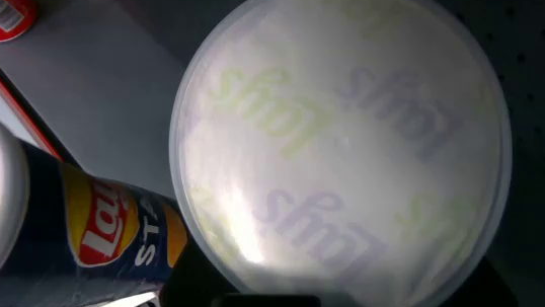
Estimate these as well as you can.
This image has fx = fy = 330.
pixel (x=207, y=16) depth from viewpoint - 36.1 centimeters
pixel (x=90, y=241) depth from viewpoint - 12.1 centimeters
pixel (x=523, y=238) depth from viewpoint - 26.1 centimeters
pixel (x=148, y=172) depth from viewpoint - 31.2 centimeters
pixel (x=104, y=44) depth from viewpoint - 36.5 centimeters
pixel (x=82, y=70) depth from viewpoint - 35.7 centimeters
